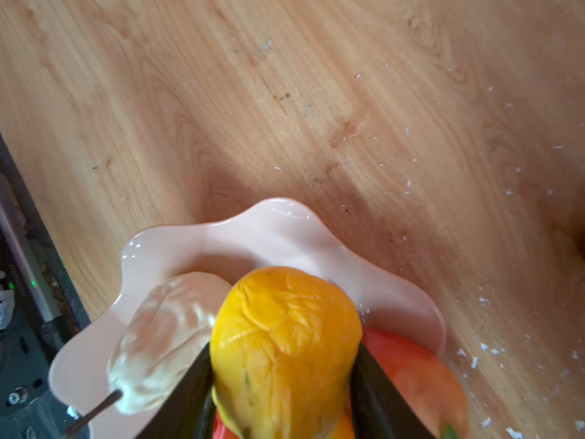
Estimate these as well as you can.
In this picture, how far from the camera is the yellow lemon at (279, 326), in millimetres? Close to 76 millimetres.
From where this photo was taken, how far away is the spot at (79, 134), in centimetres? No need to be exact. About 23 centimetres from the camera.
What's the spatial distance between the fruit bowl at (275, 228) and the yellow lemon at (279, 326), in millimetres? 88 millimetres
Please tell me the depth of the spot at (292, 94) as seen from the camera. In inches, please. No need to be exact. The spot at (292, 94) sits about 8 inches away.
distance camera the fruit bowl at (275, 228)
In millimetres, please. Depth: 160 millimetres.
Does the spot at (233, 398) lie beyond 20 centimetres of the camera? no
